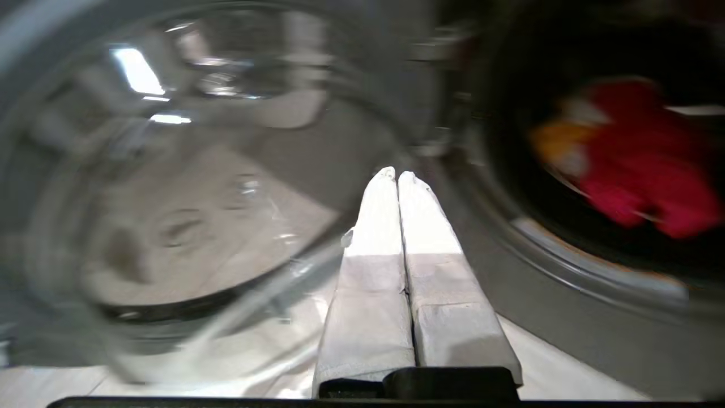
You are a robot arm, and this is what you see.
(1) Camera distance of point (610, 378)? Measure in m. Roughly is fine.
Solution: Around 0.75 metres.
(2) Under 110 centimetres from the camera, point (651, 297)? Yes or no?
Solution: Yes.
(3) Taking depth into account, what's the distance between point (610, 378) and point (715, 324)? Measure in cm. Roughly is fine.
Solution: Somewhere around 32 centimetres.
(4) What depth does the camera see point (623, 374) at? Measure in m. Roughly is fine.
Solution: Roughly 0.75 metres from the viewpoint.
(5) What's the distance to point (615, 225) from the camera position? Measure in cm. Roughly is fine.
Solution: The depth is 57 centimetres.
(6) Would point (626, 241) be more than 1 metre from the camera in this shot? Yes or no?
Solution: No.
